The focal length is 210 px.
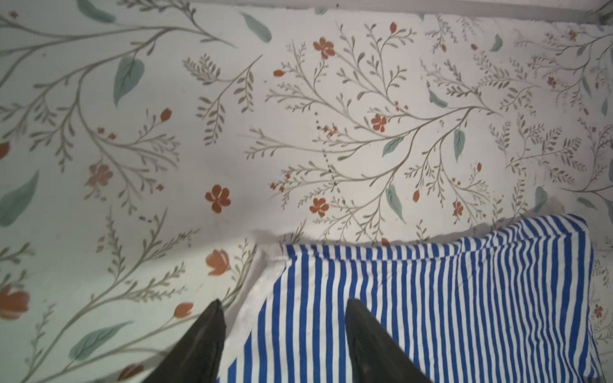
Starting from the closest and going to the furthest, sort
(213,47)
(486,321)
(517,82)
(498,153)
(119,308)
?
(119,308) → (213,47) → (486,321) → (498,153) → (517,82)

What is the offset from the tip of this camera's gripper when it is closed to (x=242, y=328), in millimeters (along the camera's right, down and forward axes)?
(-30, 34, 45)

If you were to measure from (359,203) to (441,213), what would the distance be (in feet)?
0.269

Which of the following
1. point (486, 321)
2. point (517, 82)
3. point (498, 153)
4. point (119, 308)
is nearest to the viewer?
point (119, 308)

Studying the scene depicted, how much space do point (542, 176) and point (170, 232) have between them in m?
0.358

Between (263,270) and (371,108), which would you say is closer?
(263,270)

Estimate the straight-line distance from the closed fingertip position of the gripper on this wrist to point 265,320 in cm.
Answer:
6.0

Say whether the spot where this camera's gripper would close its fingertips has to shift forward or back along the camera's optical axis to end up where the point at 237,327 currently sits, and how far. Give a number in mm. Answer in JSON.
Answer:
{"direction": "forward", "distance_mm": 45}

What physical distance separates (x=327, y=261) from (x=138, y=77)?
0.177m

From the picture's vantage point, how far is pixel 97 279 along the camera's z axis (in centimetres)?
12.5

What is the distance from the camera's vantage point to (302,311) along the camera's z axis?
0.491 ft

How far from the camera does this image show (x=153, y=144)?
142 mm

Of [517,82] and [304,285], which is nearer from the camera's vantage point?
[304,285]

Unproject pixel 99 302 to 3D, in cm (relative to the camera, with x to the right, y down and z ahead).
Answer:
(-11.0, 6.1, 12.4)

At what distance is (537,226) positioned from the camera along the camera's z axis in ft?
0.681

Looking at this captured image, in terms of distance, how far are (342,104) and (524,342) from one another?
0.844 ft

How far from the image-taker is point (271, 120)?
16.4cm

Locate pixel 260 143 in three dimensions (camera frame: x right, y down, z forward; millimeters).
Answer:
(-22, -32, 159)

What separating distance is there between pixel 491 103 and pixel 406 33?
0.378 ft

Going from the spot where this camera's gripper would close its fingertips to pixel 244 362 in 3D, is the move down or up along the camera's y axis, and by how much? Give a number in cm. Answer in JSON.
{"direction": "down", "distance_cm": 5.3}

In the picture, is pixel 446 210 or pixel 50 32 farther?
pixel 446 210

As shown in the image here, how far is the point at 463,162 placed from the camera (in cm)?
20.5

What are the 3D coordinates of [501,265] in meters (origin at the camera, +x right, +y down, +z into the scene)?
(0.194, 0.065, 0.197)

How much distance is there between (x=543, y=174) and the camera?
0.751 feet

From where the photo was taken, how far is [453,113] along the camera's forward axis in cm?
21.0

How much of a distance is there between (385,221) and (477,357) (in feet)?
0.439

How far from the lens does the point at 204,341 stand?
0.071 metres
